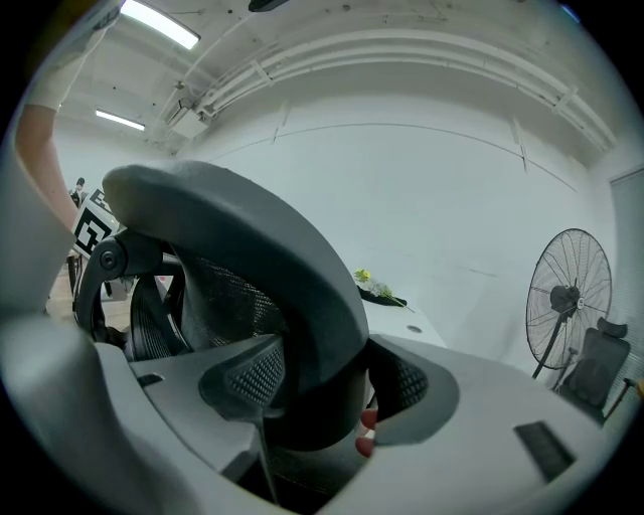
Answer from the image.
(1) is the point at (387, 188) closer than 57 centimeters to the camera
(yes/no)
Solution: No
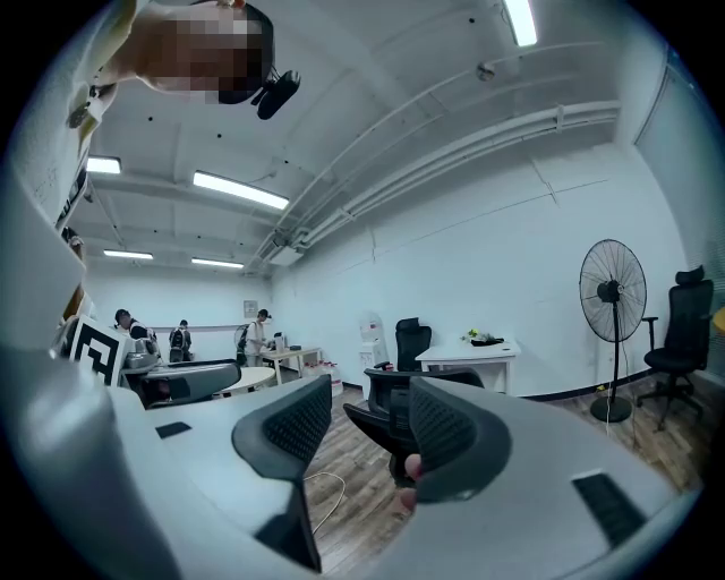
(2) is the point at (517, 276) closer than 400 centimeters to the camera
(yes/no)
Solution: Yes
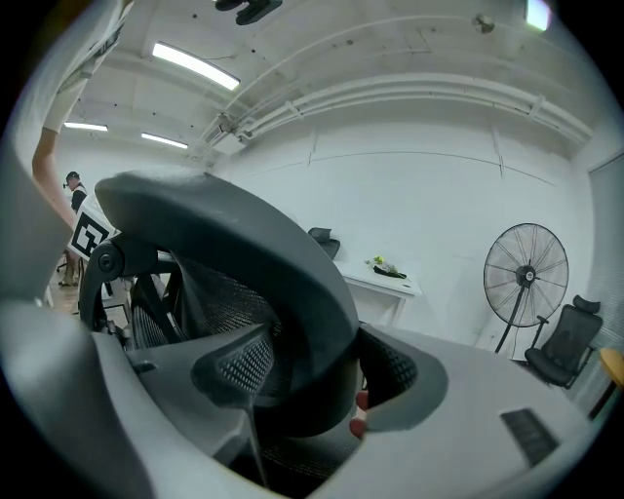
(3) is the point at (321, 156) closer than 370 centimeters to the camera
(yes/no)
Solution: Yes
